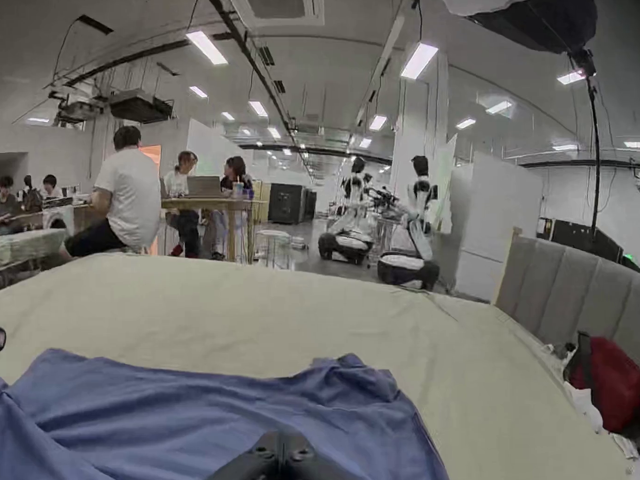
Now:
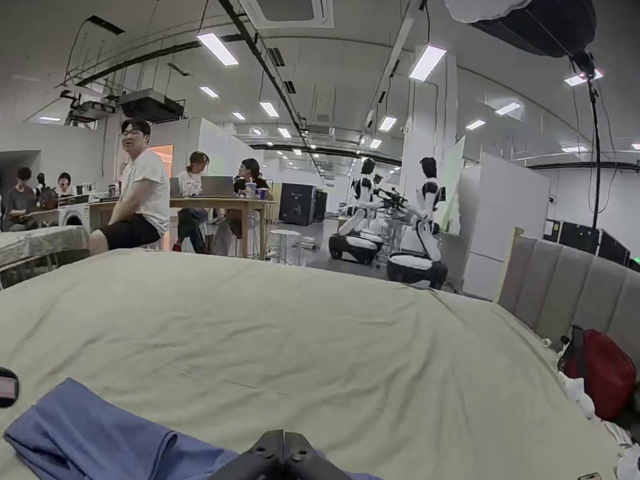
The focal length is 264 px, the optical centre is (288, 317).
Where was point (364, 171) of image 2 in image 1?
[354, 170]
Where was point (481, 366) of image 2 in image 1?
[486, 377]
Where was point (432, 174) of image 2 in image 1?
[424, 172]
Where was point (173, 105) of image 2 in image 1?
[161, 105]
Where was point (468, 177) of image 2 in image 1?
[460, 176]
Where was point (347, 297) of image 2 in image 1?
[340, 302]
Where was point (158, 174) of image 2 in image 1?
[145, 175]
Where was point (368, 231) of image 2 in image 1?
[358, 230]
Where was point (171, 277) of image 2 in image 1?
[156, 282]
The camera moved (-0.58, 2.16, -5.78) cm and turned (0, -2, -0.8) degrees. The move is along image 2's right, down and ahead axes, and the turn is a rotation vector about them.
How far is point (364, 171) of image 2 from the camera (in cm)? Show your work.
Match in image 1: (354, 170)
Lens distortion: too large to triangulate
Depth: about 331.1 cm
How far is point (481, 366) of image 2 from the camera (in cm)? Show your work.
Match in image 1: (486, 377)
Lens distortion: too large to triangulate
Depth: about 49.1 cm
